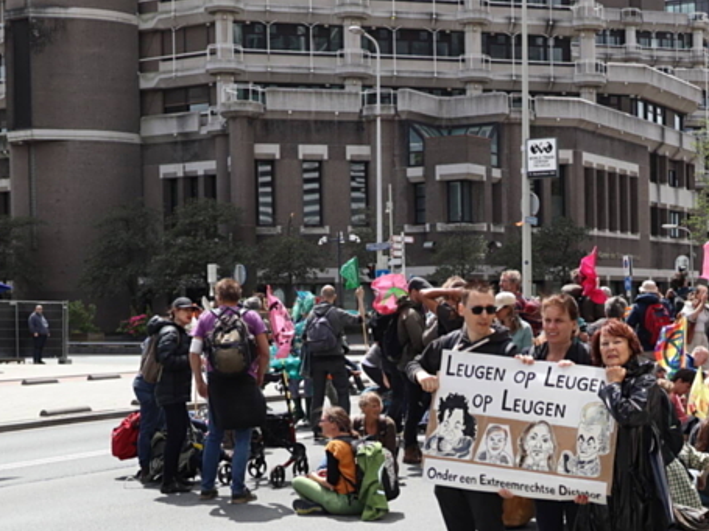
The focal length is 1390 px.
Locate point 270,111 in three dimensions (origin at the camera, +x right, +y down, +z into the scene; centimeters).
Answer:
(-370, -690, 6388)

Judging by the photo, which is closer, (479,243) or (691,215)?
(479,243)

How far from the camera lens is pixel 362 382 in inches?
828

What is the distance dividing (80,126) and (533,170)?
1460 inches

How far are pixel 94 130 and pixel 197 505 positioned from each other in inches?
2288

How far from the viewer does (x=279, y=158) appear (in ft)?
209

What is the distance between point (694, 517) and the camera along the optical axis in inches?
390

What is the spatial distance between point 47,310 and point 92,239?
1747 centimetres

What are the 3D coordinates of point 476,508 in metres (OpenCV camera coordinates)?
(0.60, 1.22, 6.89)

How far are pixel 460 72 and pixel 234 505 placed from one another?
5862 centimetres

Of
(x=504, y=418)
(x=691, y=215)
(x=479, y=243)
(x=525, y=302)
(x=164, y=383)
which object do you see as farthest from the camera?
(x=691, y=215)

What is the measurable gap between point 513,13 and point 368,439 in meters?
60.5

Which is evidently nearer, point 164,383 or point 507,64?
point 164,383

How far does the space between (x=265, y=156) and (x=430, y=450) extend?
5732 centimetres

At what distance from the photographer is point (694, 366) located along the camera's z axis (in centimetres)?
1507

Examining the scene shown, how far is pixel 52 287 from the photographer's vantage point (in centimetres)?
6888

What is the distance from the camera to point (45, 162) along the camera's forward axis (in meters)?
69.0

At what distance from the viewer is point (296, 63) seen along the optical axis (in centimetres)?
6768

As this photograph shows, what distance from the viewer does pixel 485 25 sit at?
230 ft

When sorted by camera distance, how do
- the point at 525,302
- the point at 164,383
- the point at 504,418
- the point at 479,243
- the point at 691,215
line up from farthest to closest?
the point at 691,215
the point at 479,243
the point at 525,302
the point at 164,383
the point at 504,418

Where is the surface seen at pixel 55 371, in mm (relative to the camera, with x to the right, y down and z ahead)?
(-7837, 2831, 37820)

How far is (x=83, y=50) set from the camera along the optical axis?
67960 mm

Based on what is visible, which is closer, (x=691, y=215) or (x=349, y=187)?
(x=349, y=187)
